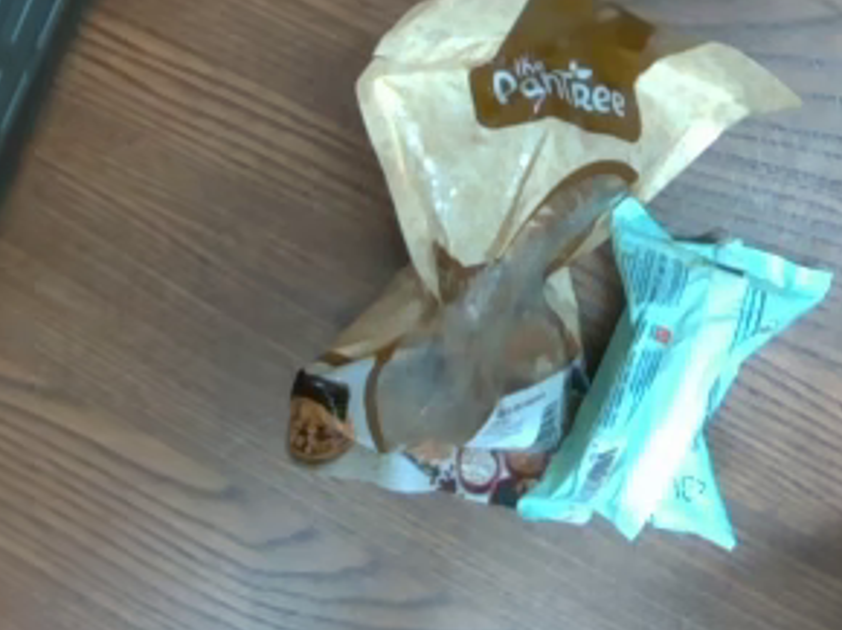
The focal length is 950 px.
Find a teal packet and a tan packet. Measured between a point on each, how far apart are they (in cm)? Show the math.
Teal packet: pixel (712, 291), depth ≈ 33.4 cm
Tan packet: pixel (544, 108), depth ≈ 31.3 cm
Difference in the image plane ≈ 8.9 cm
Depth difference = 33.4 - 31.3 = 2.1 cm
Straight-line distance = √(difference in the image plane² + depth difference²) = √(8.9² + 2.1²) = 9.1 cm
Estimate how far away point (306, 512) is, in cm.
40.5
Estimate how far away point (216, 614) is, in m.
0.414
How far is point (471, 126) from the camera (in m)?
0.306
